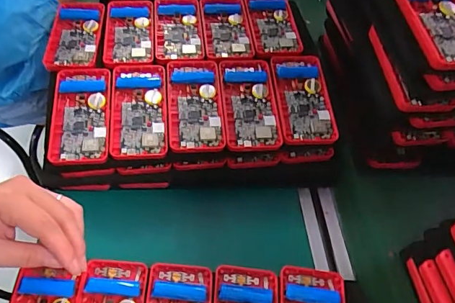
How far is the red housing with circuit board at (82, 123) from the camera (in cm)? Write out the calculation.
Edges: (80, 68), (77, 165)
Physical size ~ 10.9 cm
Apparent size = sqrt((80 - 77)**2 + (165 - 68)**2) = 97 px
Focal length ~ 410 px
Distance = focal length * physical size / apparent size = 410 * 10.9 / 97 = 46.1 cm
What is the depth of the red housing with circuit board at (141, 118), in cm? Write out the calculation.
Edges: (137, 66), (138, 159)
Physical size ~ 10.8 cm
Apparent size = sqrt((138 - 137)**2 + (159 - 66)**2) = 93 px
Distance = focal length * physical size / apparent size = 410 * 10.8 / 93 = 47.6 cm
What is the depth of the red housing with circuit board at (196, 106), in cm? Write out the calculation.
Edges: (195, 60), (197, 153)
Physical size ~ 10.8 cm
Apparent size = sqrt((197 - 195)**2 + (153 - 60)**2) = 93 px
Distance = focal length * physical size / apparent size = 410 * 10.8 / 93 = 47.6 cm
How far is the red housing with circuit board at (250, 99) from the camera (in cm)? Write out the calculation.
Edges: (245, 59), (256, 152)
Physical size ~ 11.0 cm
Apparent size = sqrt((256 - 245)**2 + (152 - 59)**2) = 94 px
Distance = focal length * physical size / apparent size = 410 * 11.0 / 94 = 48.0 cm
